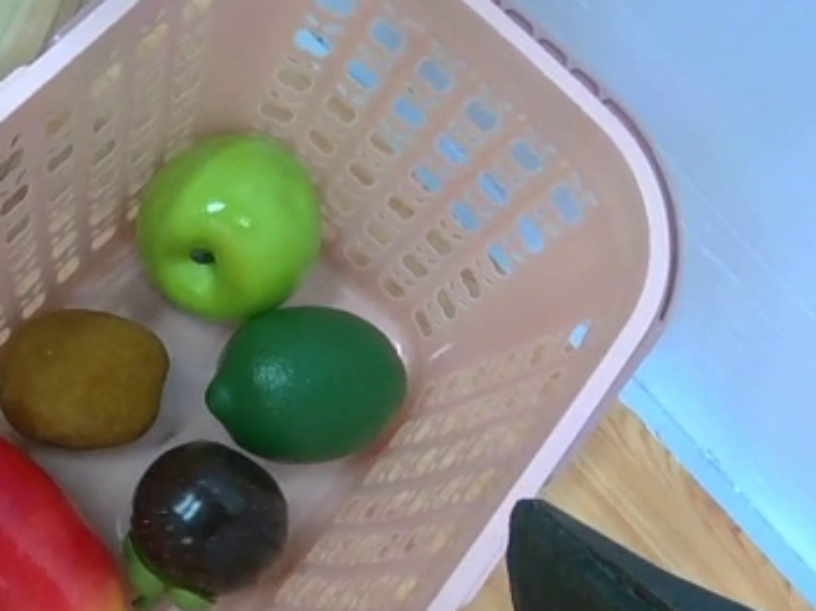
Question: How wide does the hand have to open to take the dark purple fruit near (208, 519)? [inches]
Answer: 2.5 inches

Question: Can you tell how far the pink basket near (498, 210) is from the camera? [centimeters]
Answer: 35.5 centimeters

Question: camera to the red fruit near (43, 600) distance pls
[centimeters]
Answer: 33.7 centimeters

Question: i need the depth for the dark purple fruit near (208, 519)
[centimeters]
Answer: 35.5 centimeters

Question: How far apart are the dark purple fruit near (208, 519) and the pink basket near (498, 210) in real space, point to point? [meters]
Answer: 0.166 meters

